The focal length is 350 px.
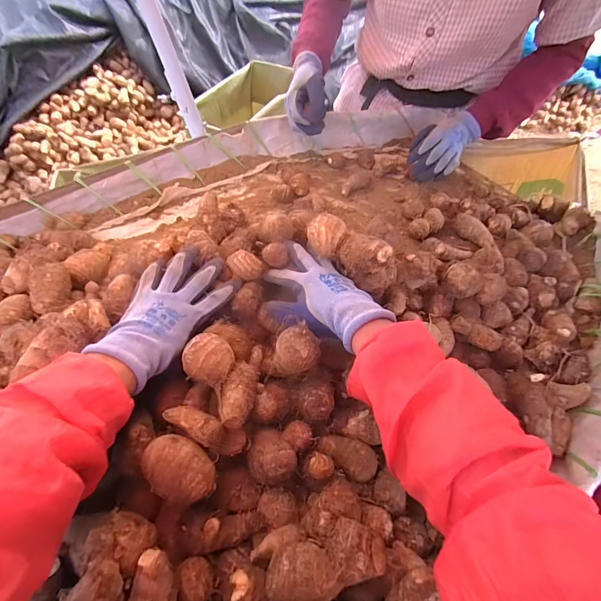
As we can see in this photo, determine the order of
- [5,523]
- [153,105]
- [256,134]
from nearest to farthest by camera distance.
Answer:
[5,523] < [256,134] < [153,105]

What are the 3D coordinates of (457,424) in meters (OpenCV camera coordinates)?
(0.119, 0.093, 0.263)

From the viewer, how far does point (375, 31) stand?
0.73 metres

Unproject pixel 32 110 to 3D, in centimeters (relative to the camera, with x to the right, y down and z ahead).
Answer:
(-129.7, -92.2, 169.2)

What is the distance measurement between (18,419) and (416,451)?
291 mm

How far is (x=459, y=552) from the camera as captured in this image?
225 mm

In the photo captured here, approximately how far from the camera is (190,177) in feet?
2.40

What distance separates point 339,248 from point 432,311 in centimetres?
20.3

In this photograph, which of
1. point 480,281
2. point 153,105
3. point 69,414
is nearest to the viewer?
point 69,414

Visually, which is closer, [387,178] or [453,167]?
[453,167]

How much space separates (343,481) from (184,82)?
709 mm

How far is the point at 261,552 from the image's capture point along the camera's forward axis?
0.33 metres

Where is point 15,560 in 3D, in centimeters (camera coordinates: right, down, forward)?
(-16.0, 14.6, 19.6)

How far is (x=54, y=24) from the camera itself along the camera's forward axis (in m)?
1.64

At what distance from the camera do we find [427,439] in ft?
0.90

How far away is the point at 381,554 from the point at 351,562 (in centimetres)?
2.9

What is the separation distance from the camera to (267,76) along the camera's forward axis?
4.260 feet

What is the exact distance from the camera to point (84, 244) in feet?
1.99

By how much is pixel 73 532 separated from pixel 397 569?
0.29m

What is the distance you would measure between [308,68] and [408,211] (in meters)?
0.34

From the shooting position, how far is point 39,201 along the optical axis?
0.60m

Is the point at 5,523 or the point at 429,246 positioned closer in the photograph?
the point at 5,523

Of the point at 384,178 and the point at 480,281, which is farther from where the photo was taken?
the point at 384,178
